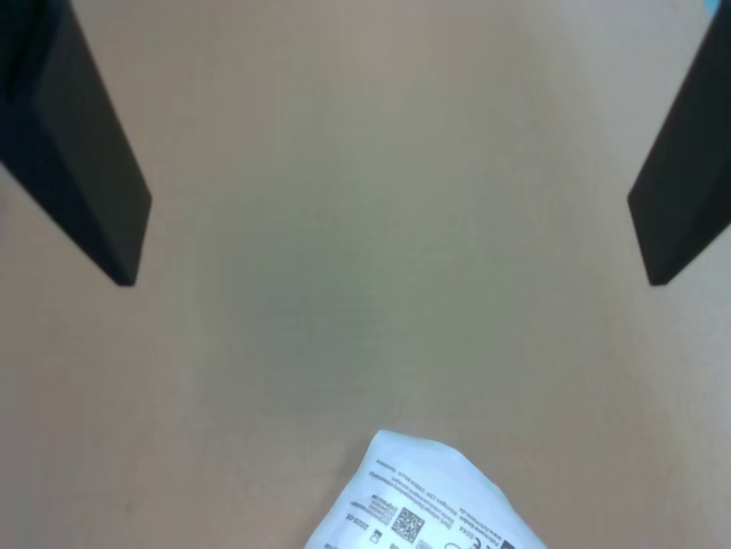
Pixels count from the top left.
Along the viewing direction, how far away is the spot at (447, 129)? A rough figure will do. 38 centimeters
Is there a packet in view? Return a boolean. true
